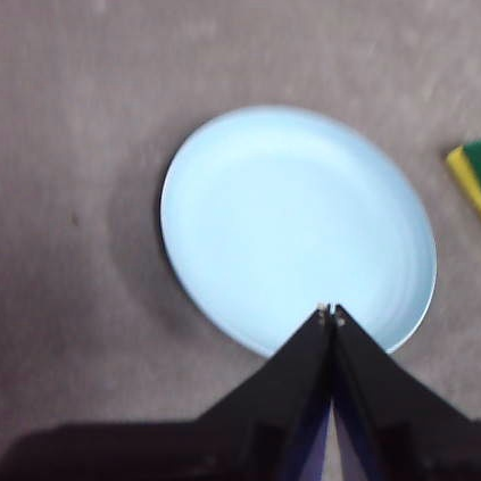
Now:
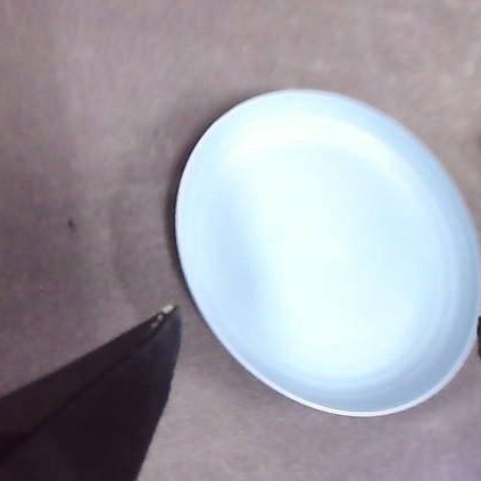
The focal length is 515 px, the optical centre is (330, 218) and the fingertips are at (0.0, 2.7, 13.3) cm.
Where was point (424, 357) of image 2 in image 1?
[384, 327]
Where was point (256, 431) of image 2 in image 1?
[233, 385]
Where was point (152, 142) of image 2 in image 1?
[142, 153]
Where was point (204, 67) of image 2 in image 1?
[188, 95]
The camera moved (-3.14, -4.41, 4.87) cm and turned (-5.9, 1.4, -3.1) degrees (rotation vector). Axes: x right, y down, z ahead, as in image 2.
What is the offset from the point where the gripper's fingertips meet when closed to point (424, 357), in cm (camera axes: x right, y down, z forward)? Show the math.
Same point in image 1: (384, 327)
Lens distortion: small
Corrected for the turn = (384, 327) rotated by (5.9, -1.4, 3.1) degrees = (366, 275)
Disparity in y = 275 − 357 = -82 px
Pixels from centre = 275 − 218 = 57 px
Depth = (focal length × move down − pixels from centre × move ahead) ÷ disparity = (515 × (-4.41) − 57 × 4.87) ÷ (-82) = (-2271.15 − 277.59) ÷ (-82) = -2548.74 ÷ (-82) = 31.1 cm
Right of the camera = (x − centre x) × depth ÷ focal length = (424 − 330) × 31.1 ÷ 515 = 5.7 cm
Down from the camera = (y − centre y) × depth ÷ focal length = (357 − 218) × 31.1 ÷ 515 = 8.4 cm
Offset = (right, down, depth) − fingertips = (5.7, 8.4, 31.1) − (0.0, 2.7, 13.3) = (5.7, 5.7, 17.8) cm
Between the fingers? no
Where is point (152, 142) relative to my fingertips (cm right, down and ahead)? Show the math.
Same point in image 1: (142, 153)
Lens distortion: small
Corrected for the turn = (142, 153) rotated by (5.9, -1.4, 3.1) degrees = (129, 87)
Disparity in y = 87 − 142 = -55 px
Pixels from centre = 87 − 218 = -131 px
Depth = (focal length × move down − pixels from centre × move ahead) ÷ disparity = (515 × (-4.41) − (-131) × 4.87) ÷ (-55) = (-2271.15 − (-637.97)) ÷ (-55) = -1633.18 ÷ (-55) = 29.7 cm
Right of the camera = (x − centre x) × depth ÷ focal length = (152 − 330) × 29.7 ÷ 515 = -10.3 cm
Down from the camera = (y − centre y) × depth ÷ focal length = (142 − 218) × 29.7 ÷ 515 = -4.4 cm
Offset = (right, down, depth) − fingertips = (-10.3, -4.4, 29.7) − (0.0, 2.7, 13.3) = (-10.3, -7.1, 16.4) cm
Between the fingers? no
